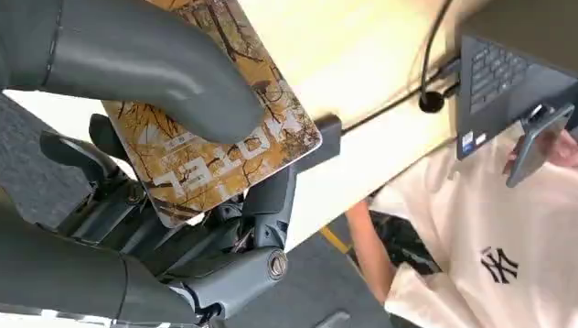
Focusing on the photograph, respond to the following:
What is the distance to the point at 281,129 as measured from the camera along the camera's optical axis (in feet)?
0.404

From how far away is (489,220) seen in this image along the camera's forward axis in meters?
0.817

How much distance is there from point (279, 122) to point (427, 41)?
331 mm

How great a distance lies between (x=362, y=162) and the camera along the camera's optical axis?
498 mm

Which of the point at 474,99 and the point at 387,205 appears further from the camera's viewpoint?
the point at 387,205

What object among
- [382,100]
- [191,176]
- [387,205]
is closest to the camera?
[191,176]

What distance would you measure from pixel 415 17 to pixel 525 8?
96 mm

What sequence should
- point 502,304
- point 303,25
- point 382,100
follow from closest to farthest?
point 303,25 → point 382,100 → point 502,304

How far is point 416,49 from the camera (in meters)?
0.402

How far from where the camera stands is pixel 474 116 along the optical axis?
0.527 meters

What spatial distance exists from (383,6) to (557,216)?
63.7 centimetres

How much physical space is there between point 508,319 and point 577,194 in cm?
26.4

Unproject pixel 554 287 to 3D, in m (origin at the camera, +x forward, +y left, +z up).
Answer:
(0.727, -0.461, -0.216)

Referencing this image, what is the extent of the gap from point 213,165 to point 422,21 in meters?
0.325

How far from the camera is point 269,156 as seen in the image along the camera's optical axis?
12.1 cm

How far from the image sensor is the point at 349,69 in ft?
1.223

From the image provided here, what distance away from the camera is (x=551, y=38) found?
340 millimetres

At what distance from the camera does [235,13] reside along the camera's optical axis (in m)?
0.123

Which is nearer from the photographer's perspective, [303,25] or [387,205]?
[303,25]

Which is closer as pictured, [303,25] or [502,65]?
[303,25]

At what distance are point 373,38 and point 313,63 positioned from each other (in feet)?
0.203

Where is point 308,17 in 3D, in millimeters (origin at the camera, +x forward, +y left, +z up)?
(310, -14, 112)

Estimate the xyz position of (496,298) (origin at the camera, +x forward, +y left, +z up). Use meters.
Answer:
(0.762, -0.381, -0.249)
